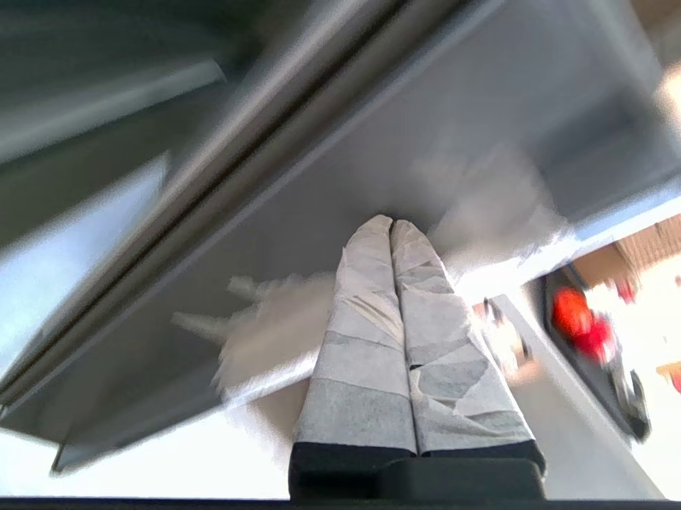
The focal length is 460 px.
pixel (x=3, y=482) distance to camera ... 93.8cm
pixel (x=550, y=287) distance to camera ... 96.2cm
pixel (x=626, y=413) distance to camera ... 94.0cm
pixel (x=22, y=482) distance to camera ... 95.3cm
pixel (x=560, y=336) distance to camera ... 92.7cm
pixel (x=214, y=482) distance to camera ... 120.6cm
